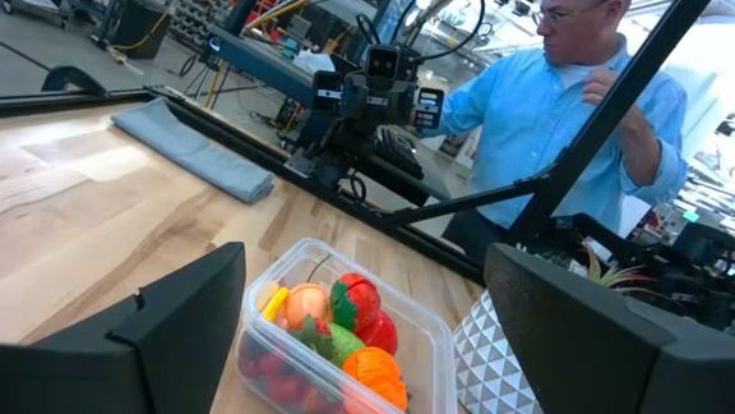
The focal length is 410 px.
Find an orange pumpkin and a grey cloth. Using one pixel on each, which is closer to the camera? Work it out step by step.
Orange pumpkin: pixel (370, 364), depth ≈ 30.3 cm
Grey cloth: pixel (149, 122), depth ≈ 61.7 cm
Comparison: 30.3 < 61.7
Answer: orange pumpkin
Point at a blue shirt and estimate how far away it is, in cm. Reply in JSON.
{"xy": [532, 113], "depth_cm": 91.4}
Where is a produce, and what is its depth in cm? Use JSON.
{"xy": [354, 294], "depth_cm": 35.1}
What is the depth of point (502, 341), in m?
0.398
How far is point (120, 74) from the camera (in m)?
2.862
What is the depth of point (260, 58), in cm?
106.6
